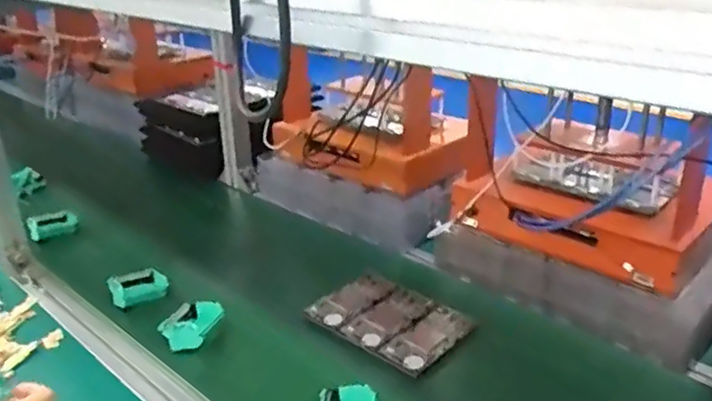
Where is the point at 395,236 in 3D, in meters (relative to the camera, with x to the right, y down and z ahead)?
(0.067, 0.060, 1.095)

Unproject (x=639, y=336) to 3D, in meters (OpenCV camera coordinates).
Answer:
(0.357, 0.171, 0.820)

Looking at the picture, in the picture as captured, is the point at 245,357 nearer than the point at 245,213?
Yes

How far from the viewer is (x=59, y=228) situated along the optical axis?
1.184 meters

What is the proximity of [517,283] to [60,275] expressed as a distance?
82.3 cm

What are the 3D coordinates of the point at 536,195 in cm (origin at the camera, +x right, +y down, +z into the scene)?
(24.7, -0.6, 88.9)

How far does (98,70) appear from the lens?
5.534 feet

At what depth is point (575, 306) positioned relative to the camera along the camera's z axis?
0.880 m

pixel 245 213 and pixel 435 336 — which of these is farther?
pixel 245 213

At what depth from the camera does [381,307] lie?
92.8 cm

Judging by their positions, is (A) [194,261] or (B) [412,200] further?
(A) [194,261]

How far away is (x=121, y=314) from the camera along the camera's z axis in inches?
37.65

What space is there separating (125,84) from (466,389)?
134.6cm

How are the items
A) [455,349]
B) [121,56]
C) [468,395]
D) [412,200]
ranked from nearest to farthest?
[468,395], [455,349], [412,200], [121,56]

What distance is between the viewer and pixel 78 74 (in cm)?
171.4

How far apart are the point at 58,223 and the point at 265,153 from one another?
1.316 feet

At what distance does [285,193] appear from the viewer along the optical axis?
1.320m

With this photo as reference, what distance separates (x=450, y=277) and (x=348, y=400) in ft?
1.192

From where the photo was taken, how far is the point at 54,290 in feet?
3.567

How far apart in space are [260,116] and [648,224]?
29.05 inches

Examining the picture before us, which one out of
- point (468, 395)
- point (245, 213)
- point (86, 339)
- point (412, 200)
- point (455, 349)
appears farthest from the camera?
point (245, 213)

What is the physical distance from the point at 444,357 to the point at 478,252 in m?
0.202

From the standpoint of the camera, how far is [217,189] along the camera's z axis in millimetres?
1471
